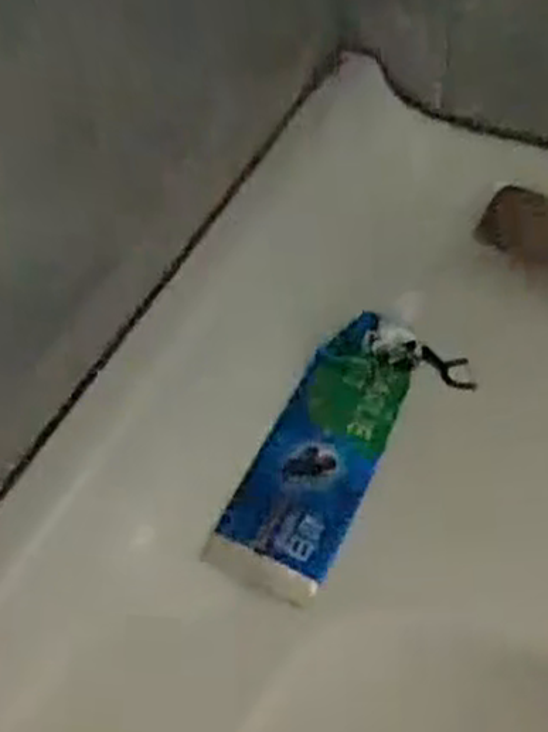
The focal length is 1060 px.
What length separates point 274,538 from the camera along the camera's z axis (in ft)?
1.704

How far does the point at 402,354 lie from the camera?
0.591 meters

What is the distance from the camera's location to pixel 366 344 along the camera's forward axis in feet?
1.929

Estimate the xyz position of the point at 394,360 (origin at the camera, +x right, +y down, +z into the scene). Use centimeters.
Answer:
(6.7, -0.3, 59.0)

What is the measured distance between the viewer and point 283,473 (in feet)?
1.773

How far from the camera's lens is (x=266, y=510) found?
1.730 feet

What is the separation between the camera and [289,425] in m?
0.554

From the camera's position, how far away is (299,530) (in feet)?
1.720

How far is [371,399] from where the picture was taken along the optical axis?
576 millimetres

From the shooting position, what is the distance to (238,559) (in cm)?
51.3
